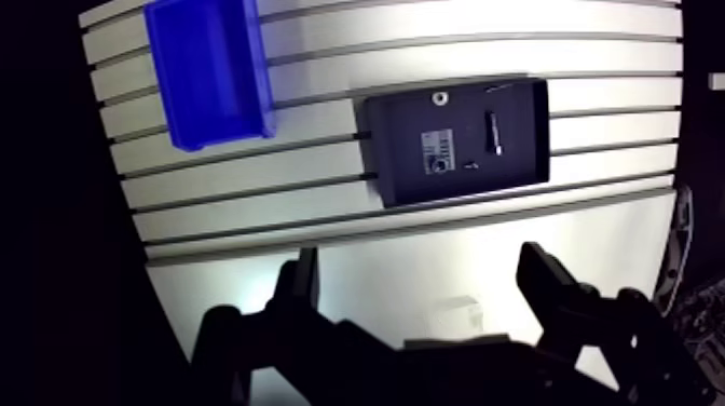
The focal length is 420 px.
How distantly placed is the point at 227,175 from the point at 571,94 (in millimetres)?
438

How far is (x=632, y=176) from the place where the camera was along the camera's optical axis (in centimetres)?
49.6

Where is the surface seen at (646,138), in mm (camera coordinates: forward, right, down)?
(468, 424, -97)

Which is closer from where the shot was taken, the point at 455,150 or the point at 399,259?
the point at 455,150

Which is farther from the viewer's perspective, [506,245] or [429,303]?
[429,303]

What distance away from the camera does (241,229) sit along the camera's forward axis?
0.521m

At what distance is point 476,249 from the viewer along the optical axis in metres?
0.525

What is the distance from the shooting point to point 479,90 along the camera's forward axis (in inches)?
17.40

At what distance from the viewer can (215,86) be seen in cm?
44.1

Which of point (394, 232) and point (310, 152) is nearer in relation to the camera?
point (310, 152)

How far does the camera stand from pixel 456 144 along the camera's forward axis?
0.467 m

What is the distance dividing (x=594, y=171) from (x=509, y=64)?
0.196 metres

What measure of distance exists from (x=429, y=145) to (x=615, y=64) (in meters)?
0.277

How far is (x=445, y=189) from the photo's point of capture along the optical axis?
1.603 ft

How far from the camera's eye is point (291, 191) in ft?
1.633

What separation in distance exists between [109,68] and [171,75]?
126 millimetres

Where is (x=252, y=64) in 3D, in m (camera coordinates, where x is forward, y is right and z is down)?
(0.362, -0.087, -0.133)

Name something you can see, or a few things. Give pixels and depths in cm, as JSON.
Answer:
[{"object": "table", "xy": [604, 55], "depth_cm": 42.5}, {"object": "bolt", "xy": [493, 131], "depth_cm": 45.4}]
